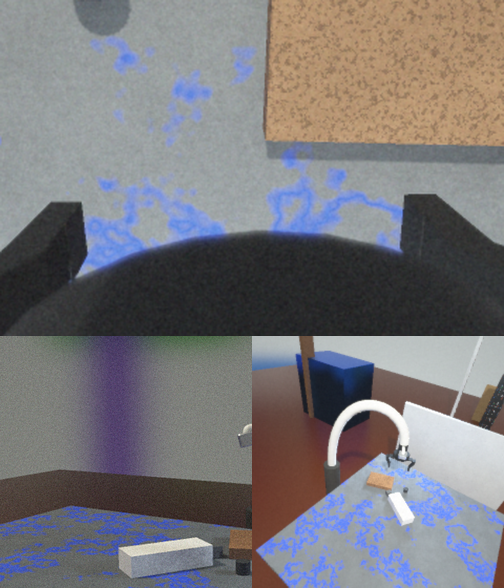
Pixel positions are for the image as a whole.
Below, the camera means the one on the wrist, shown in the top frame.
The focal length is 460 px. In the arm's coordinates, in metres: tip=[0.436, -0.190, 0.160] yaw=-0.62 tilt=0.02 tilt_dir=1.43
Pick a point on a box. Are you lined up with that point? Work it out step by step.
Box: at (442, 23)
Going straight down, the gripper lands at: (239, 146)
Offset right in the image: about 0.080 m
Offset up in the image: about 0.056 m
Image right, in the arm's axes = (cos(yaw), sin(yaw)) = (cos(-0.62), sin(-0.62)) = (0.814, -0.581)
Image up, in the arm's axes = (-sin(yaw), cos(yaw)) = (0.581, 0.814)
Move = offset right * image right + offset up * image up = 0.080 * (0.814, -0.581) + 0.056 * (0.581, 0.814) = (0.098, -0.001) m
Target = tip + move = (0.436, -0.190) + (0.098, -0.001) = (0.534, -0.191) m
Length of the move = sqrt(0.098^2 + (-0.001)^2) = 0.098 m
Lined up (within 0.02 m)? 0.098 >= 0.02, so no
